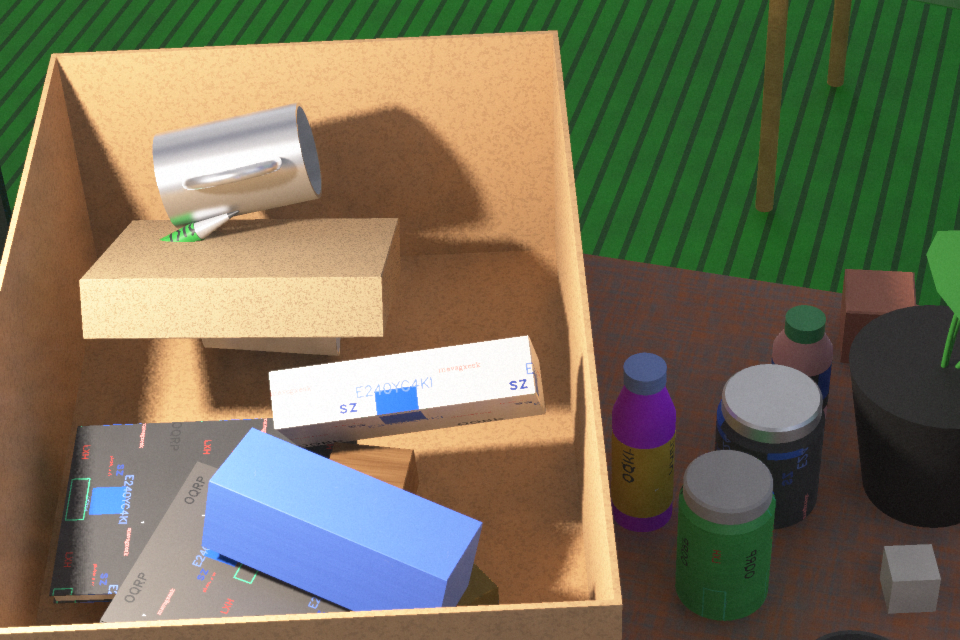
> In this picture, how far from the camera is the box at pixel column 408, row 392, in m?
Depth: 1.3 m.
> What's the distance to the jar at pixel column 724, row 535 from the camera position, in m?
I'd estimate 1.3 m.
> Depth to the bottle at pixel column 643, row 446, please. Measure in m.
That's 1.4 m.
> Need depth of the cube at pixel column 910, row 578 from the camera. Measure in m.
Estimated at 1.4 m.
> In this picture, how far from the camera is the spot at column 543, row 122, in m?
Approximately 1.6 m.
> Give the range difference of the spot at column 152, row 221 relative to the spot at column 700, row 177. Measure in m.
I'd say -1.7 m.
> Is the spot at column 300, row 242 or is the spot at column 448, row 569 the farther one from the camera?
The spot at column 300, row 242.
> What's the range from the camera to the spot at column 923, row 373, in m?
1.4 m.
